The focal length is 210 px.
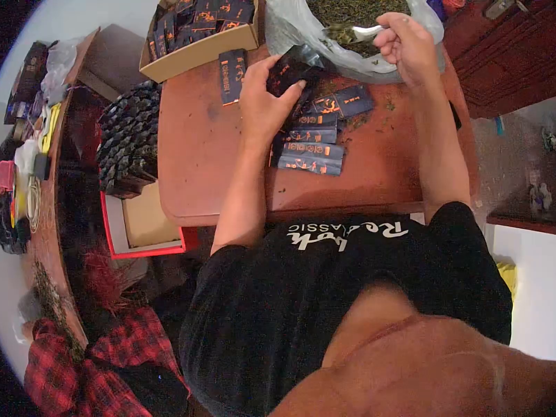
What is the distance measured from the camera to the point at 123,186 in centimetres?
53.9

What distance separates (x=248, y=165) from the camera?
1.069ft

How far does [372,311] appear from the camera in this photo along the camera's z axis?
0.533 ft

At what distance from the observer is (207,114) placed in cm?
39.6

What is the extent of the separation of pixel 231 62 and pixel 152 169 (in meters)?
0.349

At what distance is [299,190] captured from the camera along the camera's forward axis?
393 millimetres

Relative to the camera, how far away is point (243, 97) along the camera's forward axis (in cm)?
28.9

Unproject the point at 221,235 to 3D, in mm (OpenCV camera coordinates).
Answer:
(-100, 47, 366)

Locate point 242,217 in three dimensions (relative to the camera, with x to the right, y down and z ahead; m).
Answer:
(-0.059, 0.015, 0.350)

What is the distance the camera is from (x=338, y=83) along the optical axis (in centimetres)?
36.2

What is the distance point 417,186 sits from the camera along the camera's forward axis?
360 mm

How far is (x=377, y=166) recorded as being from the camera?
370mm

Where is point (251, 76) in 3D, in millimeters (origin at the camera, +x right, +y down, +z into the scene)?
(-43, -196, 274)

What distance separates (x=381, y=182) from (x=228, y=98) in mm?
351
